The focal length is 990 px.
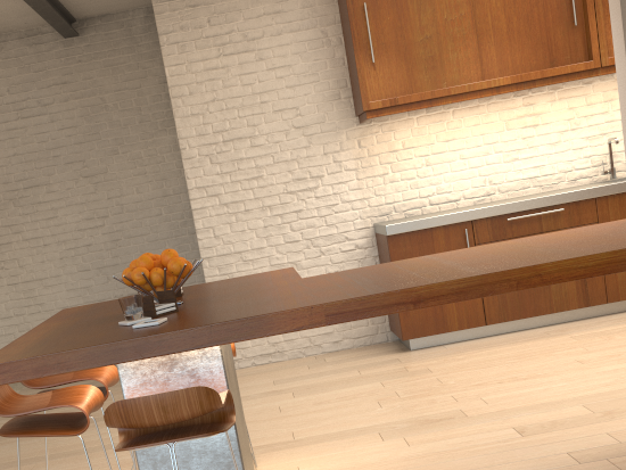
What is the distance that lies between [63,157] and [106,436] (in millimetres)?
3671

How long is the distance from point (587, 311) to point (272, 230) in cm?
237

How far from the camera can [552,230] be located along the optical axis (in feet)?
23.3

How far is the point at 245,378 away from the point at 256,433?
5.76ft

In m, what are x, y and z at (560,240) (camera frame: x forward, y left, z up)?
(3.78, -0.92, -0.03)

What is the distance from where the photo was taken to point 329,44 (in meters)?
7.55

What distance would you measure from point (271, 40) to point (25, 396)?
431 cm

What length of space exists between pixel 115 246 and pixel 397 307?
6233mm

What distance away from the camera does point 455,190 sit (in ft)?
25.1

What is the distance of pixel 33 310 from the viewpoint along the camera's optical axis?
354 inches

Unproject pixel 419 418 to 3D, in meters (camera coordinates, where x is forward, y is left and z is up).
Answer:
(5.15, -0.56, -0.96)

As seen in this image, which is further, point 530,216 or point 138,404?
point 530,216

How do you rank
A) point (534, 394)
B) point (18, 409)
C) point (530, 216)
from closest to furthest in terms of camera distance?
point (18, 409) → point (534, 394) → point (530, 216)

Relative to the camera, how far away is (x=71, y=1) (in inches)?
324

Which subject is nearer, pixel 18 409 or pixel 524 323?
pixel 18 409

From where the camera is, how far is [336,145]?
7.58 m

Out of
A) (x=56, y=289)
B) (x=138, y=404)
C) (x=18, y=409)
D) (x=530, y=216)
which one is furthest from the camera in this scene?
(x=56, y=289)

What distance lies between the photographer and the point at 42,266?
8976 mm

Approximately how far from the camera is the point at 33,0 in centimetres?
729

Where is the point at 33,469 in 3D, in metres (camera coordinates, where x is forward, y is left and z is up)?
(5.43, 1.58, -1.32)

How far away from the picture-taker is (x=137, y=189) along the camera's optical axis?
29.6 ft

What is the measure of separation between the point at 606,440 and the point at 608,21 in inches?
153
